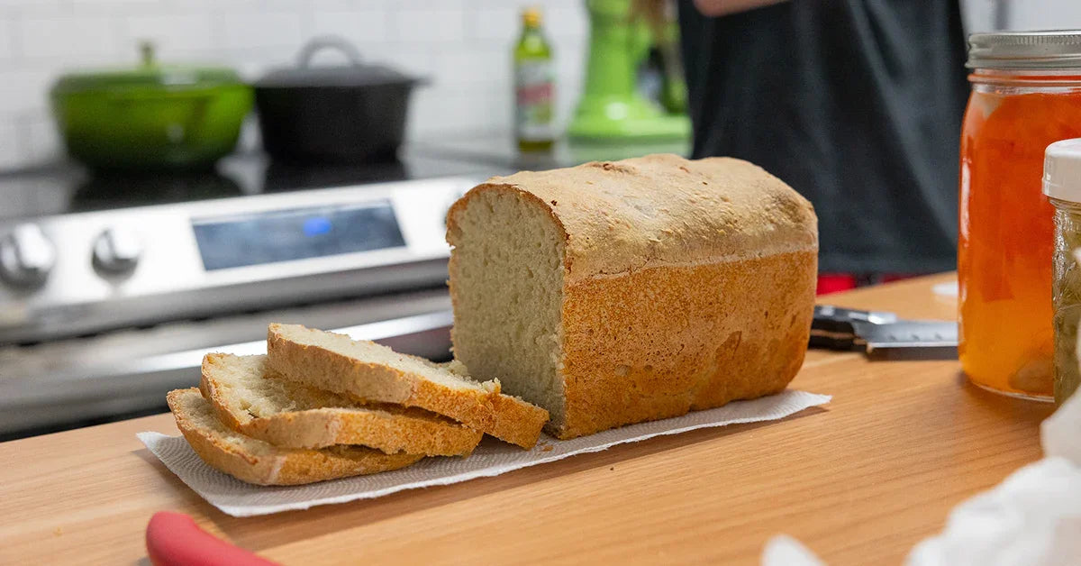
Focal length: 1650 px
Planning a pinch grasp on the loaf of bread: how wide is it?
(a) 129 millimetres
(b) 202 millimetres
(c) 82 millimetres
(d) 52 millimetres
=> a
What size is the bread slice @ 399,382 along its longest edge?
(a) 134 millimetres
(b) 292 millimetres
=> a
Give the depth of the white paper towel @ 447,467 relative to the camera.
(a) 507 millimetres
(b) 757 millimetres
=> b
